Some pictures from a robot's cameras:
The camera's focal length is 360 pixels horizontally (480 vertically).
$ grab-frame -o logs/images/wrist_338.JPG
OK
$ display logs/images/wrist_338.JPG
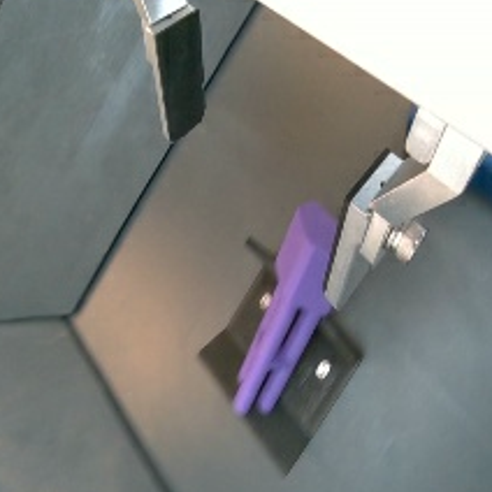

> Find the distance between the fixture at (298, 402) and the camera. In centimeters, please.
about 35.1 cm
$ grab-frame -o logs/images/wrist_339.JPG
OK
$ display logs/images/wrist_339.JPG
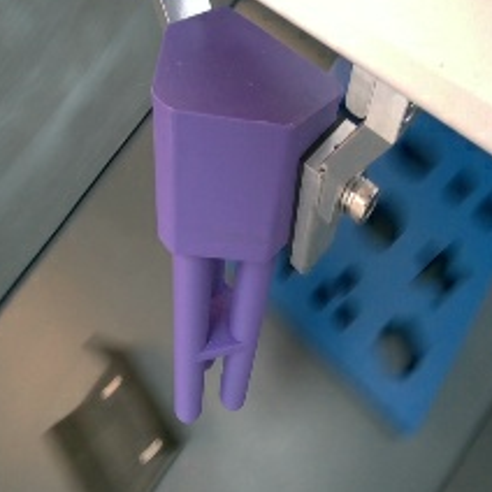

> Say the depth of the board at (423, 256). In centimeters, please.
about 36.2 cm
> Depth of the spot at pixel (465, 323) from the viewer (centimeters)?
about 34.1 cm
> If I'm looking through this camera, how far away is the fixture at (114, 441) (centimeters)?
about 41.2 cm
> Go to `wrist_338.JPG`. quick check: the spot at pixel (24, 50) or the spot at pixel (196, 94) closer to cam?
the spot at pixel (196, 94)
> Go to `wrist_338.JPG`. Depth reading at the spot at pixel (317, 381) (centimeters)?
about 34.7 cm
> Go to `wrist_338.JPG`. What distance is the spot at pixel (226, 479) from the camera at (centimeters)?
about 37.1 cm
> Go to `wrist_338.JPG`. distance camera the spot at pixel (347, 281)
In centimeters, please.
about 12.8 cm
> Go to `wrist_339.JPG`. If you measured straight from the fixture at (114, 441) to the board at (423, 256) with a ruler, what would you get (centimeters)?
about 37.2 cm
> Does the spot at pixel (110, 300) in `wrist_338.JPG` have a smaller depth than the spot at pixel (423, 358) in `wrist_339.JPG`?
no
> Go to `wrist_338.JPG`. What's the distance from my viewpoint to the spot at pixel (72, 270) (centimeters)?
about 45.1 cm
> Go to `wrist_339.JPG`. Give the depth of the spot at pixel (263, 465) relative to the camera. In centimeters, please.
about 38.6 cm
